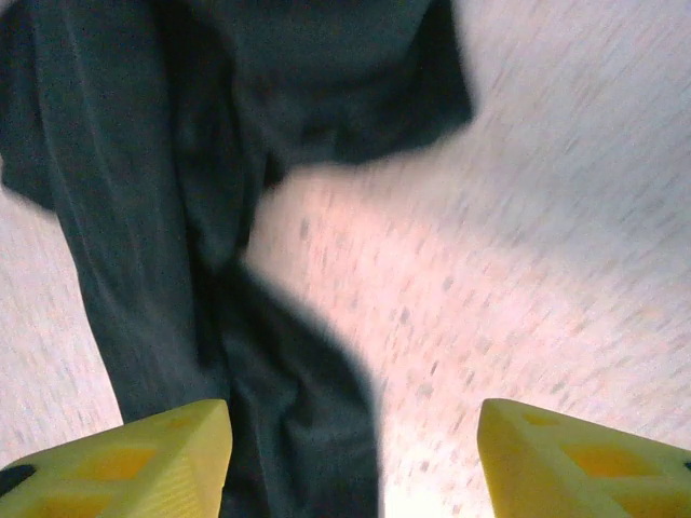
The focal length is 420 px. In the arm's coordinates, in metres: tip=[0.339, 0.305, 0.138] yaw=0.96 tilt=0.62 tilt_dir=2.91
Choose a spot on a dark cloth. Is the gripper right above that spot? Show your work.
Dark cloth: pixel (163, 216)
Spot straight below the gripper: (415, 358)
Offset right in the image ≈ -0.105 m
Offset up in the image ≈ 0.068 m
Image right, in the arm's axes = (cos(yaw), sin(yaw)) = (cos(0.96), sin(0.96)) = (0.574, 0.819)
Image up, in the arm's axes = (-sin(yaw), cos(yaw)) = (-0.819, 0.574)
Move = offset right × image right + offset up × image up = -0.105 × (0.574, 0.819) + 0.068 × (-0.819, 0.574) = (-0.116, -0.047) m
New position = tip + move = (0.339, 0.305) + (-0.116, -0.047) = (0.223, 0.258) m
Distance to move = √((-0.116)² + (-0.047)²) = 0.125 m
Lined up (within 0.02 m)? 0.125 ≥ 0.02, so no
